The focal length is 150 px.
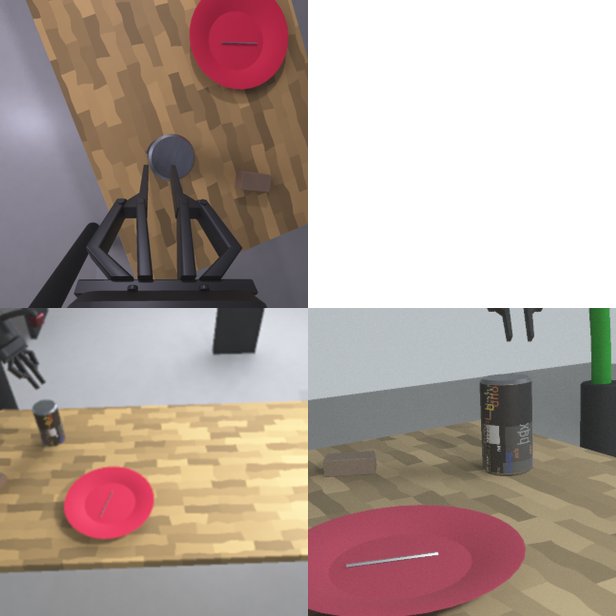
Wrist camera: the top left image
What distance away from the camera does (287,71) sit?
1.115 ft

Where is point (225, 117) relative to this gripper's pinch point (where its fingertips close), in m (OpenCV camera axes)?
(0.154, -0.099, 0.176)

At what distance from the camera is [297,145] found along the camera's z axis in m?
0.349

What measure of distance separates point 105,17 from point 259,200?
0.518 meters

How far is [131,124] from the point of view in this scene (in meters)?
0.318

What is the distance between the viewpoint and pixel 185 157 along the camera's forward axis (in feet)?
0.673

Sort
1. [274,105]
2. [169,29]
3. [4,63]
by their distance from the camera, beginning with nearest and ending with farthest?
[169,29] < [274,105] < [4,63]

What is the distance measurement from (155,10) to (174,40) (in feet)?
0.228

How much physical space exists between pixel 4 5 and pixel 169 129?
1.276 metres

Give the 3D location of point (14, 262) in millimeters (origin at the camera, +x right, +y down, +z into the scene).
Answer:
(-839, 653, 899)

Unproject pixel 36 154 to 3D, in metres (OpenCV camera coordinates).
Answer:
(-0.697, 0.005, 0.883)

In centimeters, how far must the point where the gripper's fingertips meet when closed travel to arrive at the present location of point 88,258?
108.5

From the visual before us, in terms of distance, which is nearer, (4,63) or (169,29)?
(169,29)

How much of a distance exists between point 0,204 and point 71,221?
420mm

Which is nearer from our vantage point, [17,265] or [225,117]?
[225,117]

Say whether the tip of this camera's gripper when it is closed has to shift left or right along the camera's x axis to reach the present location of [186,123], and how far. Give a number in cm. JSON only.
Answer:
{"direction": "right", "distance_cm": 6.6}

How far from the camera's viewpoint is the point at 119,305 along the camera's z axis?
63 mm

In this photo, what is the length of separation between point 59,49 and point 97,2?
12.2 cm

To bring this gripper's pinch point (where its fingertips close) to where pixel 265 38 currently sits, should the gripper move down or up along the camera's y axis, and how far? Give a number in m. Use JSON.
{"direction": "up", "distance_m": 0.269}

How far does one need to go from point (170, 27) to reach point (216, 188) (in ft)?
1.189

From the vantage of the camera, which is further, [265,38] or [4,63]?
[4,63]

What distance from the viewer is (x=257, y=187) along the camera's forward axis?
1.056 ft

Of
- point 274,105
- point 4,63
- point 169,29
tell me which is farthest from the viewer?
point 4,63

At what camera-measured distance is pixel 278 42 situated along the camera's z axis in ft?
1.057

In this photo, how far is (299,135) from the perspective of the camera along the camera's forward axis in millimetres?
349

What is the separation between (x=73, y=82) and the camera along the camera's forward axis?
0.305 m

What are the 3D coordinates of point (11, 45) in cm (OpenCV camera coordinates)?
(-80.7, -61.7, 84.9)
